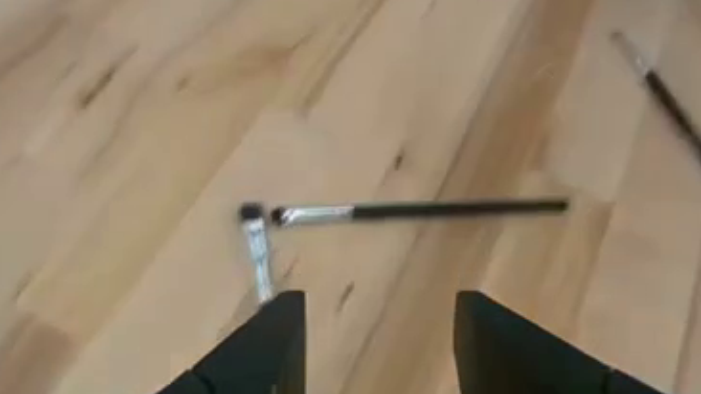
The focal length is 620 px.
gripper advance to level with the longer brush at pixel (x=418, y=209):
177 mm
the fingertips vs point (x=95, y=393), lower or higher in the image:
higher
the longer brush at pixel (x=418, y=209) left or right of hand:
right
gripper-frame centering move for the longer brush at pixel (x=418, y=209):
31 mm to the right / 42 mm down
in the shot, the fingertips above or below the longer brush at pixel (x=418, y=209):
below
